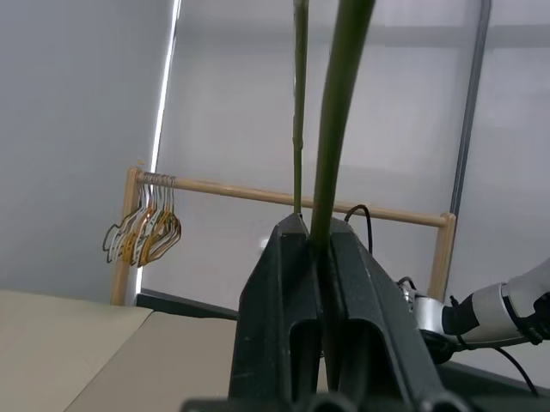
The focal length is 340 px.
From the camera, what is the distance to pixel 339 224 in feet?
0.26

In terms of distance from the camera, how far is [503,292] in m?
0.40

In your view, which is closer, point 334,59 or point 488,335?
point 334,59

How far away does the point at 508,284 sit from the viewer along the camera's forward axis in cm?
40.7

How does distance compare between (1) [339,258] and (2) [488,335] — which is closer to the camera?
(1) [339,258]

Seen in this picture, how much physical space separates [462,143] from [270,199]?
34.99 inches

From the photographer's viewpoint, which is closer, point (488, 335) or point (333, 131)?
point (333, 131)

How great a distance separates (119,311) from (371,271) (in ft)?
2.72

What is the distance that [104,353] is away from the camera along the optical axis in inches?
22.82

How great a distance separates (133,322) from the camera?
2.373ft

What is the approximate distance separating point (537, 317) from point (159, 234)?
69.5 cm

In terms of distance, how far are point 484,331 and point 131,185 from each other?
29.27 inches

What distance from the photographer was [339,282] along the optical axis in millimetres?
66

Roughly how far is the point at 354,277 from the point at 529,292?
0.42 meters

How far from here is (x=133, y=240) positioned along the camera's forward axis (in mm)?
710

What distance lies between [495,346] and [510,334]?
31mm

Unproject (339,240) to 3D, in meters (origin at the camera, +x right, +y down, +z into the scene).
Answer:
(0.014, 0.007, 0.073)

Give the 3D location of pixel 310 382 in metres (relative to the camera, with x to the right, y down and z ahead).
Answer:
(0.007, 0.034, 0.066)

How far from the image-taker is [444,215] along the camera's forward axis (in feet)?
2.55

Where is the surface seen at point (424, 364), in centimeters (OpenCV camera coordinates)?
(2.7, 2.8, 6.1)

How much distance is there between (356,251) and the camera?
0.07m
